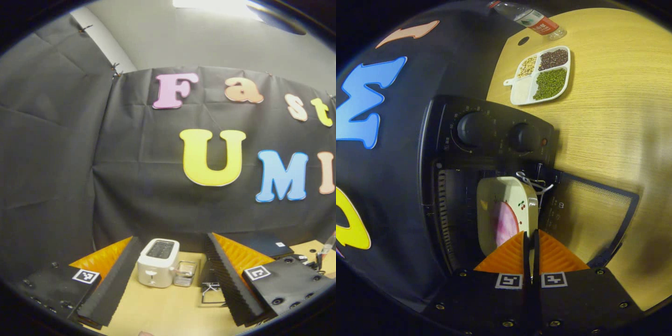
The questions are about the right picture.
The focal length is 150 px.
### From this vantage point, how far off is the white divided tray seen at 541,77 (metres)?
Roughly 0.234 metres.

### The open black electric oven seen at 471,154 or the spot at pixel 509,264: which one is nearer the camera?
The spot at pixel 509,264, I think.

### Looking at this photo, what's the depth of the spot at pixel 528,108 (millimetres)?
I'd estimate 279 millimetres.

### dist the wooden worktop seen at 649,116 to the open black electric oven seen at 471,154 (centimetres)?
They're about 21.4 centimetres apart.

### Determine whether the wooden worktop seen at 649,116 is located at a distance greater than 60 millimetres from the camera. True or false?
true

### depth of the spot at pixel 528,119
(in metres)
The spot at pixel 528,119 sits about 0.178 metres away.

